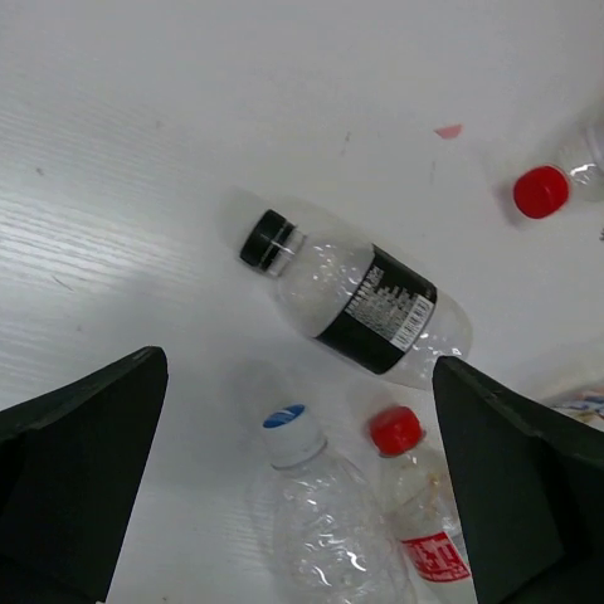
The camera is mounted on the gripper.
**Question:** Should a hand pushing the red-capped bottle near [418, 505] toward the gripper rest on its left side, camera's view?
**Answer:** no

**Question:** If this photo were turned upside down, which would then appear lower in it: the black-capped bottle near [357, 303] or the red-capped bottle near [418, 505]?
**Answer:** the black-capped bottle

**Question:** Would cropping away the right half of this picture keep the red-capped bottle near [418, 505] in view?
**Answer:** no

